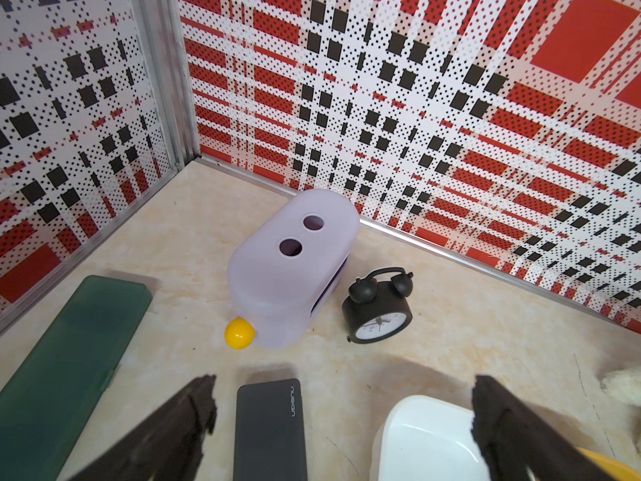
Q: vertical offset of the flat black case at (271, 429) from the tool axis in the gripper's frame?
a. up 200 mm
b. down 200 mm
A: b.
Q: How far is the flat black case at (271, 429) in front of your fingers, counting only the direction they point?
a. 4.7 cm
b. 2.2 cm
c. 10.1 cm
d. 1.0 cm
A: c.
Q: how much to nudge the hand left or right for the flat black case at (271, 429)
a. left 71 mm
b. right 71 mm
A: a.
